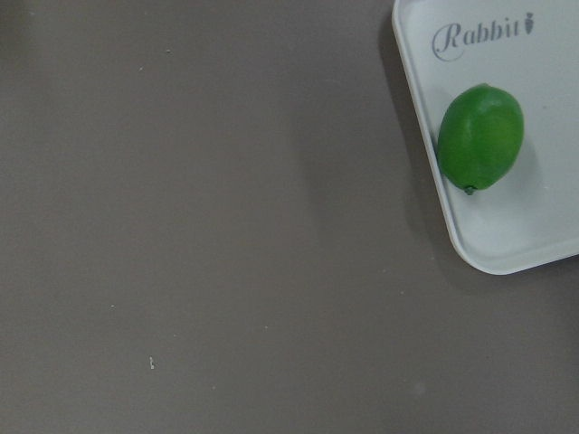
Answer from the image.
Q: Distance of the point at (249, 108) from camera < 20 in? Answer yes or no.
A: Yes
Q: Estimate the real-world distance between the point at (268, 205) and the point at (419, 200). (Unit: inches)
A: 4.3 in or so.
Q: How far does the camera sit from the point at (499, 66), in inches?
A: About 12.4 in from the camera.
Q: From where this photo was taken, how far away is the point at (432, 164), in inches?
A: Estimated at 11.5 in.
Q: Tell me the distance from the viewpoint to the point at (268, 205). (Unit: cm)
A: Somewhere near 28.7 cm.
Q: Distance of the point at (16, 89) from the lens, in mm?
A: 273 mm or so.
